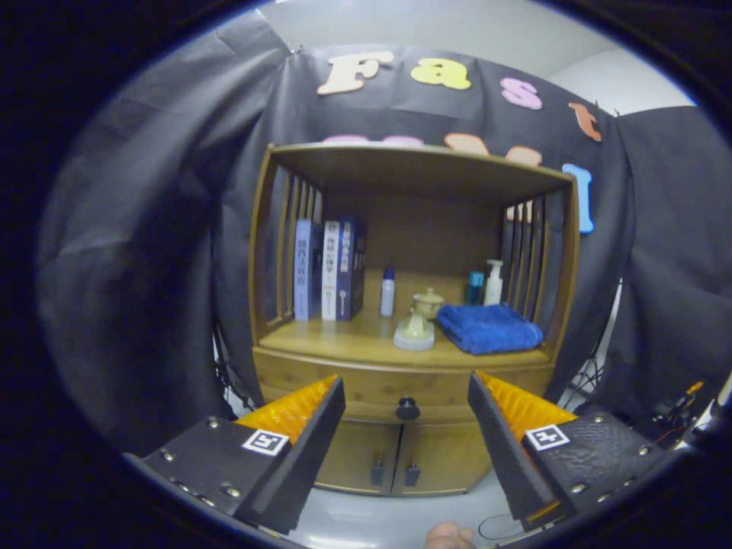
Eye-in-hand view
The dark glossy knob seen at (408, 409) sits 34 cm from the camera.
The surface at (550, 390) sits 74 cm from the camera.
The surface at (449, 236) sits 68 cm from the camera.
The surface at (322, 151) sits 38 cm from the camera.
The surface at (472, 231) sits 67 cm from the camera.
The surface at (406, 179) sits 51 cm from the camera.
